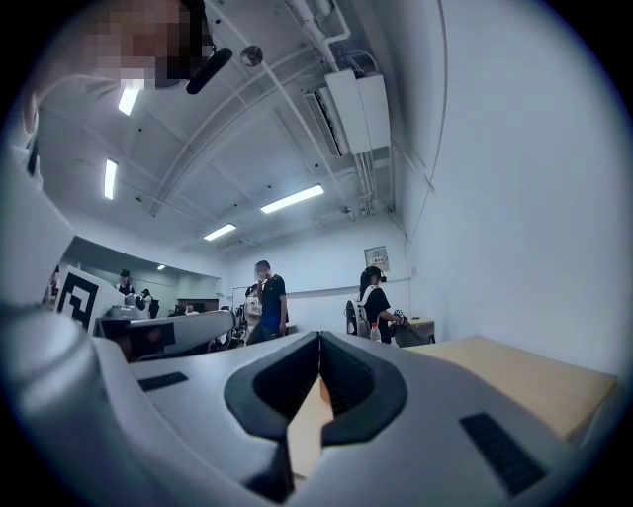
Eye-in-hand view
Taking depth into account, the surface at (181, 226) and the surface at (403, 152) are 566 cm apart.
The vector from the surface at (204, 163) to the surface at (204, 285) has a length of 475 cm.
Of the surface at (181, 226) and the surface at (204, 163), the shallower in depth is the surface at (204, 163).
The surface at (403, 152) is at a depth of 146 cm.
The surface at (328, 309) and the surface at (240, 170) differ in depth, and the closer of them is the surface at (240, 170).
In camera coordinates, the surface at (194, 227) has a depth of 376 cm.
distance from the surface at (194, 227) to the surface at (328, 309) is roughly 458 cm
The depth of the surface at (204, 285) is 494 cm.
